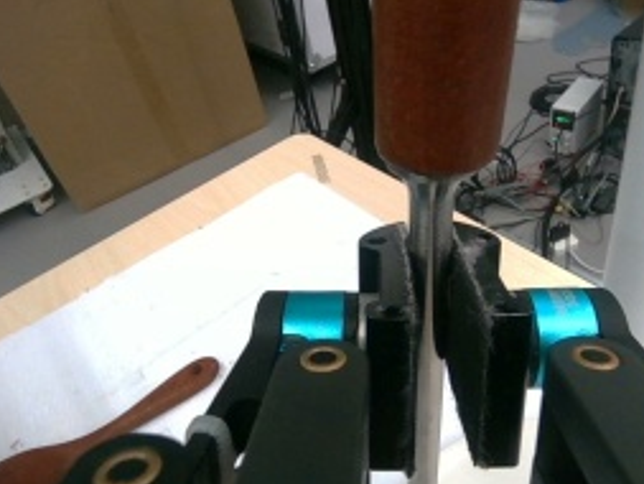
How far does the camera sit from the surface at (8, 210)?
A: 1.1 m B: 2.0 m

B

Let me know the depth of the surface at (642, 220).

0.1 m

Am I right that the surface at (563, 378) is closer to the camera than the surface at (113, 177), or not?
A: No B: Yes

B

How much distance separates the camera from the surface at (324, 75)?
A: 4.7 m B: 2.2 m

B

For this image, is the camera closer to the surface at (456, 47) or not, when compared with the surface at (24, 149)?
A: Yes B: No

A

